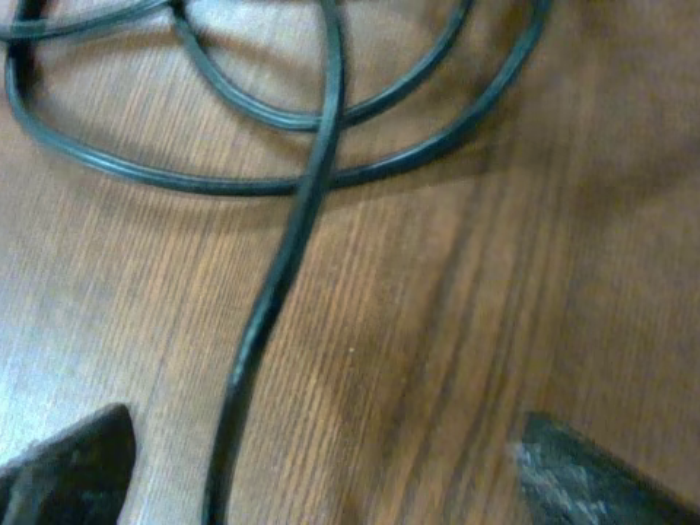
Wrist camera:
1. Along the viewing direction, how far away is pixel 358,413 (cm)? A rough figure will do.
14 cm.
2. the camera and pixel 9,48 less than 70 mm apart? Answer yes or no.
No.
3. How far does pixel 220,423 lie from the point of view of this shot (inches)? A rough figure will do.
Approximately 5 in.
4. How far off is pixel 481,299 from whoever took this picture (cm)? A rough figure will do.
That's 14 cm.
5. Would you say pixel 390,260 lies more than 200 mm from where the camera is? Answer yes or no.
No.
